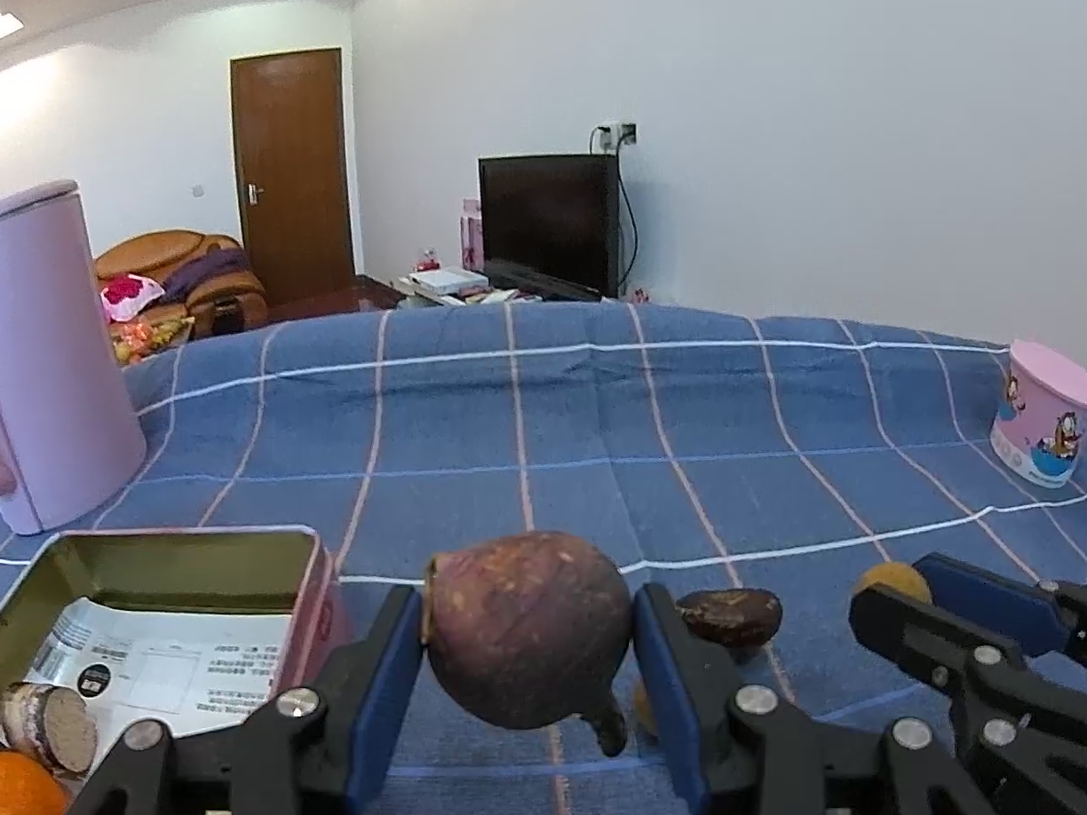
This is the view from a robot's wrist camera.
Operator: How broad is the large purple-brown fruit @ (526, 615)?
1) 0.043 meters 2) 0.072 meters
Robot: 1
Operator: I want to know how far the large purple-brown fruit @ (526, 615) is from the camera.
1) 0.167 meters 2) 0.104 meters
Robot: 2
